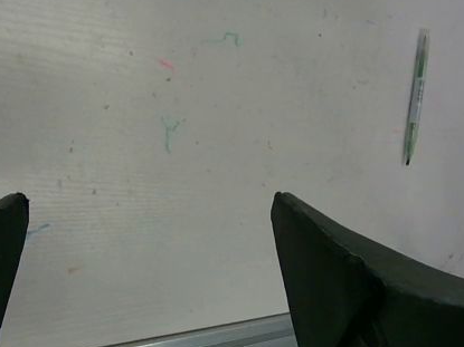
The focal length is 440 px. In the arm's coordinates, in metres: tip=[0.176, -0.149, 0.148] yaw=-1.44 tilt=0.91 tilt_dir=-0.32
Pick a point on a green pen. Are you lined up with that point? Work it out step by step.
Green pen: at (424, 40)
Going straight down, the gripper lands at: (52, 158)
Error right in the picture ≈ 0.392 m
Error up in the picture ≈ 0.107 m
Picture right, in the arm's axes = (cos(yaw), sin(yaw)) = (cos(-1.44), sin(-1.44)) = (0.130, -0.991)
Picture up, in the arm's axes = (-sin(yaw), cos(yaw)) = (0.991, 0.130)
Move = error right × picture right + error up × picture up = 0.392 × (0.130, -0.991) + 0.107 × (0.991, 0.130) = (0.157, -0.375) m
Target = tip + move = (0.176, -0.149) + (0.157, -0.375) = (0.333, -0.524) m
Distance to move = √(0.157² + (-0.375)²) = 0.407 m
Lined up (within 0.02 m)? 0.407 ≥ 0.02, so no
